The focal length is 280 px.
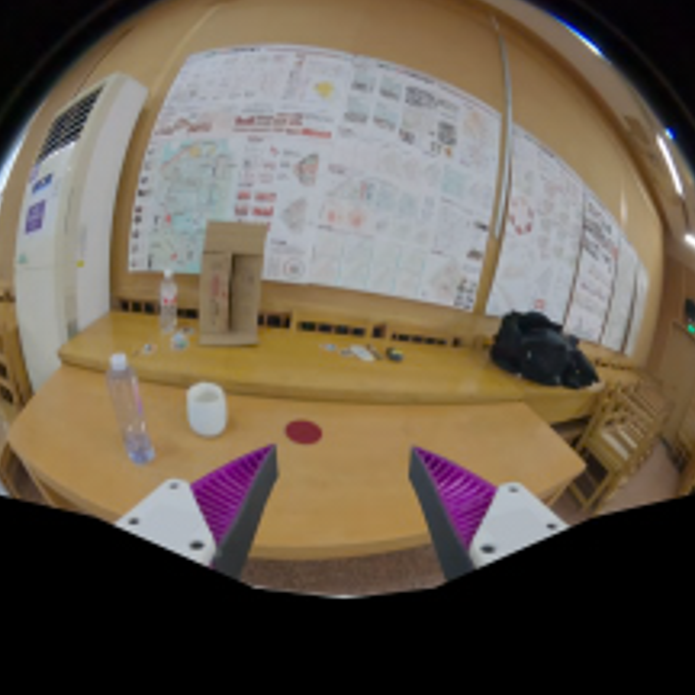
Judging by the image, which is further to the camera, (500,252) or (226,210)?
(500,252)

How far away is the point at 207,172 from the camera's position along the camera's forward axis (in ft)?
2.827

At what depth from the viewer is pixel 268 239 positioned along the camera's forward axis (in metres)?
1.028

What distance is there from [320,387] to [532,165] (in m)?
1.621

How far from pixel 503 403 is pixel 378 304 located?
688 millimetres

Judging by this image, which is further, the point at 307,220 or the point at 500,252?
the point at 500,252

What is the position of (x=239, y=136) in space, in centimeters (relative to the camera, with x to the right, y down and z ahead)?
(-43.3, -84.7, 82.5)

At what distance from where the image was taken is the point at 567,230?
4.141ft

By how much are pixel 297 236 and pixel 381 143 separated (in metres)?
0.544

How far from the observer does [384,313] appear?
4.144ft

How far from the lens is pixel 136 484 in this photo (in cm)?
37.1

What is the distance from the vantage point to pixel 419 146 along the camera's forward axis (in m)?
0.963

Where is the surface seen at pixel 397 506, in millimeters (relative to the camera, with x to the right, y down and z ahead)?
(101, 321, 496)

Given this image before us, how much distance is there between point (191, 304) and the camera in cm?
107.3

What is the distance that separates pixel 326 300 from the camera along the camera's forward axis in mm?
1189

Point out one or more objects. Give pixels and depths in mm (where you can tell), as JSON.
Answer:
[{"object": "white cup", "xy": [207, 407], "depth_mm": 527}, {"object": "white air conditioner", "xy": [72, 178]}, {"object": "long wooden counter", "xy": [371, 358], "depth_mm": 1032}, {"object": "small dark red disc", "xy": [304, 432], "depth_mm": 662}, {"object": "cardboard box", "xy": [230, 284], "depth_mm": 930}, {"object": "wooden table", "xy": [339, 474], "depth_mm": 558}]

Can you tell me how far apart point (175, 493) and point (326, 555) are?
453 mm

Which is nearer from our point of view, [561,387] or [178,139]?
[178,139]
